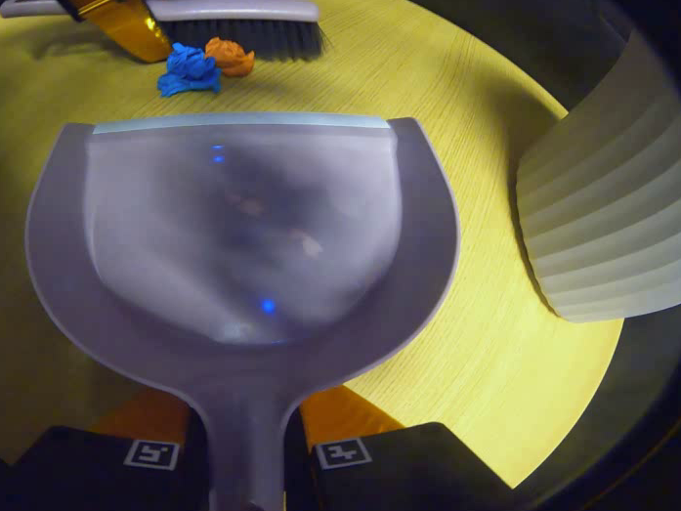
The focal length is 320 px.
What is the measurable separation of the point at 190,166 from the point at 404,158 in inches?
4.60

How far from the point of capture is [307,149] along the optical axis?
0.15 metres

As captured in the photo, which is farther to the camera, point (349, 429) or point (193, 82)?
point (193, 82)

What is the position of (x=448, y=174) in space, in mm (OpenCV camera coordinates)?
(84, -64, 216)

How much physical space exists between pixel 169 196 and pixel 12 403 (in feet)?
0.62

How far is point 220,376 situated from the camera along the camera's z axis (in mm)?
112

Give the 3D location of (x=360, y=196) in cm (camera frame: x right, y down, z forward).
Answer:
(1.1, -3.4, 16.2)

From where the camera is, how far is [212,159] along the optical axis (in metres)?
0.14

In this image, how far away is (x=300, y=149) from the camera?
0.506 ft

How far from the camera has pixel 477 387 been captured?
7.25 inches

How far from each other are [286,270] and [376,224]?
0.05m

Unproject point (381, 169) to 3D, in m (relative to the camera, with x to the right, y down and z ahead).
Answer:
(0.024, -0.052, 0.166)

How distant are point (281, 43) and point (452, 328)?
25.8 centimetres

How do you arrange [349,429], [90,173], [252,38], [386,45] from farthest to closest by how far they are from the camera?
[386,45]
[252,38]
[90,173]
[349,429]

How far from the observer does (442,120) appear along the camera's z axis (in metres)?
0.23

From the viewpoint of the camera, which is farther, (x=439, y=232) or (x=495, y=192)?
(x=495, y=192)

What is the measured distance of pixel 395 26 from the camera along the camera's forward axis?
0.26m

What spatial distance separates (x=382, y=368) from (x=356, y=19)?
1.189 feet

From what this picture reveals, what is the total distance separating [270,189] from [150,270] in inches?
2.97

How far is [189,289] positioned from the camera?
133 mm

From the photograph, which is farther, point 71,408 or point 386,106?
point 386,106

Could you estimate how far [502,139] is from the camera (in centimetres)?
25.4

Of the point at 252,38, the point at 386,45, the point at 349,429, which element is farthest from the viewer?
the point at 386,45
